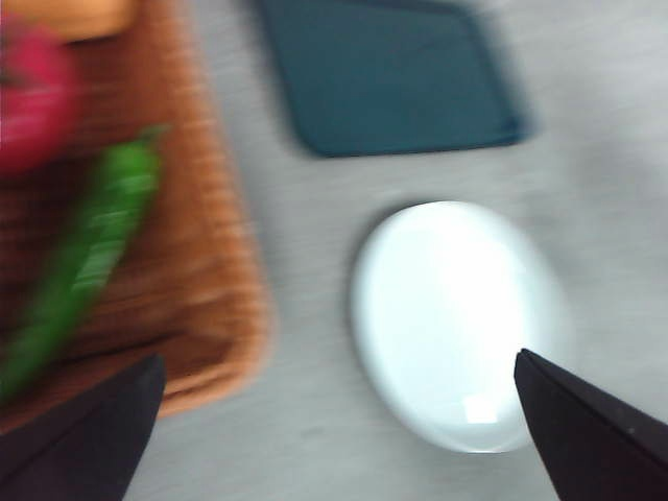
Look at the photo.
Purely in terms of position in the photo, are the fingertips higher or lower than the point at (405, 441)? higher
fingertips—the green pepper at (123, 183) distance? 182 millimetres
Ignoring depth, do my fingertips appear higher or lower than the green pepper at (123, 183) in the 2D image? lower
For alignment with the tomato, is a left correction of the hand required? yes
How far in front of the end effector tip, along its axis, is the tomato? 126 millimetres
